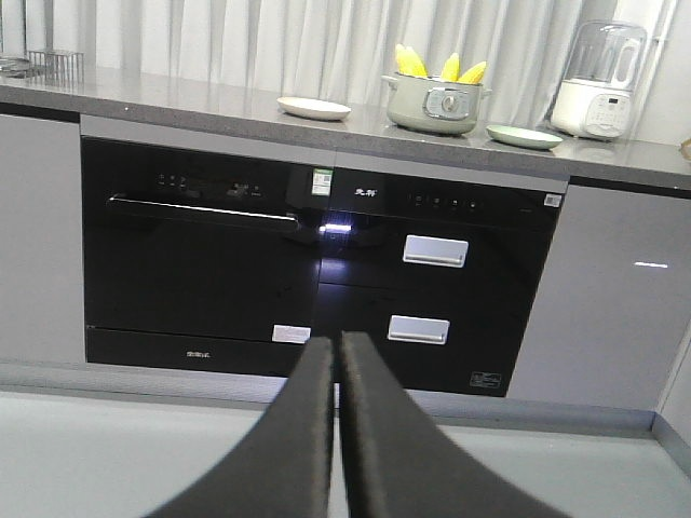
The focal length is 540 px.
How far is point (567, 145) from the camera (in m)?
1.556
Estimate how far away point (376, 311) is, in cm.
145.4
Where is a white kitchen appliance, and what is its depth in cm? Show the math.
Location: (596, 91)
Edge pixels: (587, 136), (609, 21)
Apparent size = sqrt((609 - 587)^2 + (136 - 21)^2) = 117 px
Physical size: about 36.8 cm
Distance from the camera = focal length * physical size / apparent size = 540 * 36.8 / 117 = 169.8 cm
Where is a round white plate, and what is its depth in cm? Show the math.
Location: (325, 112)
Edge pixels: (279, 103), (347, 114)
Apparent size = sqrt((347 - 279)^2 + (114 - 103)^2) = 69 px
Physical size: about 17.6 cm
Distance from the camera = focal length * physical size / apparent size = 540 * 17.6 / 69 = 137.7 cm
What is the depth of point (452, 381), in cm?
155.3
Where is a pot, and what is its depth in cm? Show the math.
Location: (433, 105)
Edge pixels: (389, 99), (477, 110)
Apparent size = sqrt((477 - 389)^2 + (110 - 99)^2) = 89 px
Physical size: about 22.9 cm
Distance from the camera = focal length * physical size / apparent size = 540 * 22.9 / 89 = 138.9 cm
